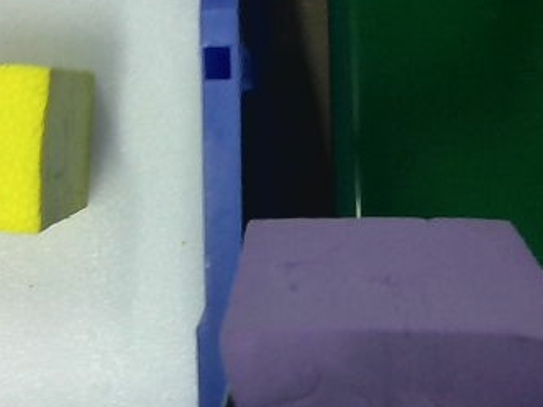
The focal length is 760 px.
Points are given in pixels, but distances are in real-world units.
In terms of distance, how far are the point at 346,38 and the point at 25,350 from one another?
0.20 meters

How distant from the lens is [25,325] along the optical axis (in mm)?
353

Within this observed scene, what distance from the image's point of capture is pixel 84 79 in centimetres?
32.2

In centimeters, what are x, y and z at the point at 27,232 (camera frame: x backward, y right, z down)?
(-28.9, -8.9, 1.0)

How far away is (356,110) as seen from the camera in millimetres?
299

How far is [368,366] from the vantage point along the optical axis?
0.13m

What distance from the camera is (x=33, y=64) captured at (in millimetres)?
338

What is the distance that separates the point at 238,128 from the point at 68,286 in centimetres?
14.5

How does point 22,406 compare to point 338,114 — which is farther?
point 22,406

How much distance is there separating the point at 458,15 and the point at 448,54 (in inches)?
0.63

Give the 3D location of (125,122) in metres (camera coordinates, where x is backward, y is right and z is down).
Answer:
(-0.340, -0.064, -0.036)

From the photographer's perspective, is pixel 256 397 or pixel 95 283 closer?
pixel 256 397

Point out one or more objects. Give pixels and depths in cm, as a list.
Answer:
- purple block (402, 348): 12.8 cm

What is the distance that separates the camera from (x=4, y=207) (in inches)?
11.31

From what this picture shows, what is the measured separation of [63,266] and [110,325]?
3.4cm

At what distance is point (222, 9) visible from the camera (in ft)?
0.78

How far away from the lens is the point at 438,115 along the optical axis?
298 mm

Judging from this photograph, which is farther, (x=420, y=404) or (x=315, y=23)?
(x=315, y=23)
